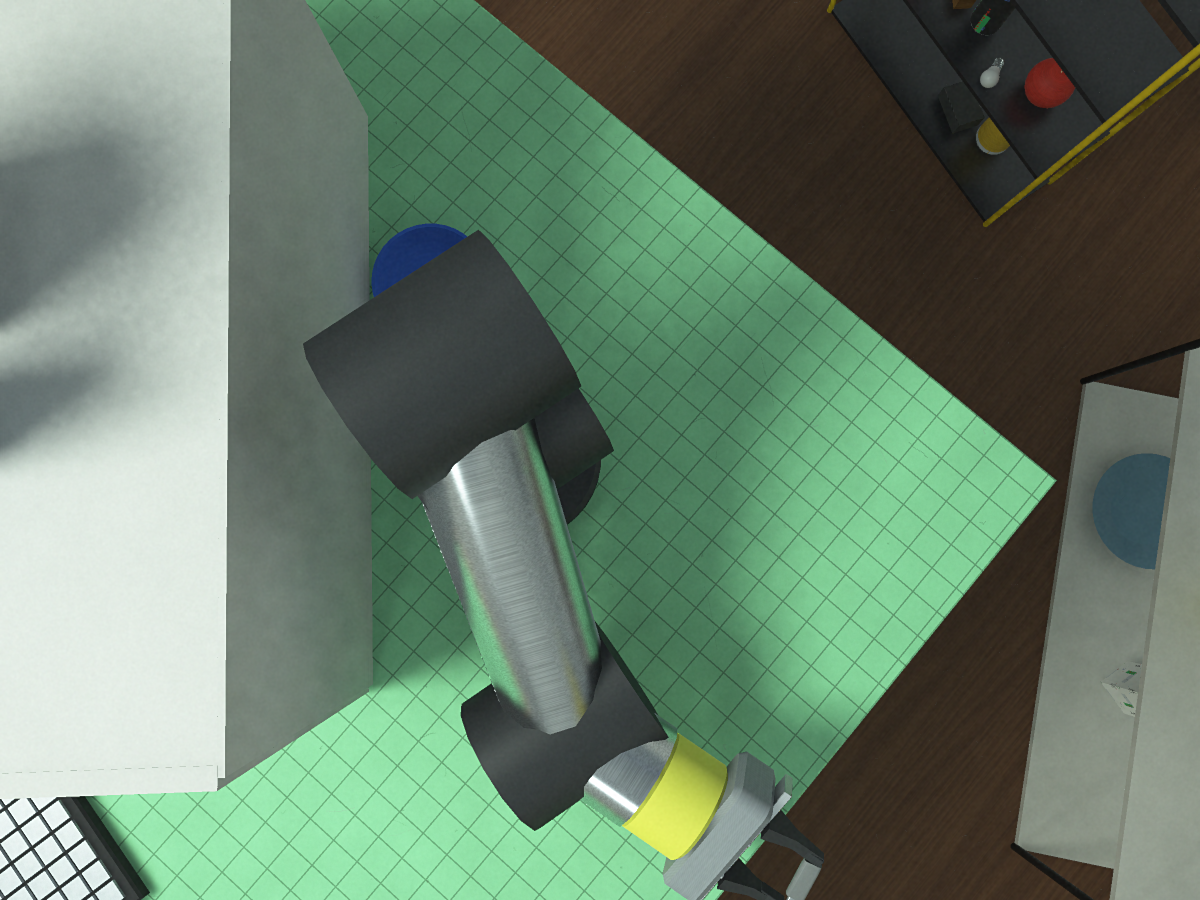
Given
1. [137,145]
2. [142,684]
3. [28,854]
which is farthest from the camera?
[28,854]

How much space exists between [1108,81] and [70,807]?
1544 mm

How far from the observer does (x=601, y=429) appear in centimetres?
53.5

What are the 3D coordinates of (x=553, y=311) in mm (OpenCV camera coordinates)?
(-40, -118, 765)

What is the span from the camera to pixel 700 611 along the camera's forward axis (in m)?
0.739

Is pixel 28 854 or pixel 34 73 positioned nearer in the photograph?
pixel 34 73

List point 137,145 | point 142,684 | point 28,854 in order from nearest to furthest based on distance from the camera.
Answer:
point 142,684 < point 137,145 < point 28,854

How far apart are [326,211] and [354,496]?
21.4 cm

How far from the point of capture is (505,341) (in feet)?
1.478

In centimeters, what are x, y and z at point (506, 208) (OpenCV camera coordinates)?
(-8.1, -20.9, 77.4)

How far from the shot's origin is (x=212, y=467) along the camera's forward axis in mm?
457

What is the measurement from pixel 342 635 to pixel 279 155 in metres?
0.332

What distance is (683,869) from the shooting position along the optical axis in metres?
0.619

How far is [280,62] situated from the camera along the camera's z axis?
56.0cm

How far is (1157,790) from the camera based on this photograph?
131.1 centimetres

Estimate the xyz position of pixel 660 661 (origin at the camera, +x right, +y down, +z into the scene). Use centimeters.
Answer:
(5.0, 17.4, 73.5)

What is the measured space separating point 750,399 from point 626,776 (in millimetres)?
324

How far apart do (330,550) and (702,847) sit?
0.328m

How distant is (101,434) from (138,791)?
0.179 meters

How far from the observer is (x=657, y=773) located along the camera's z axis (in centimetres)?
60.4

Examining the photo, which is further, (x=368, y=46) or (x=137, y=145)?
(x=368, y=46)

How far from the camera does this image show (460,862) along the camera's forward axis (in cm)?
71.8
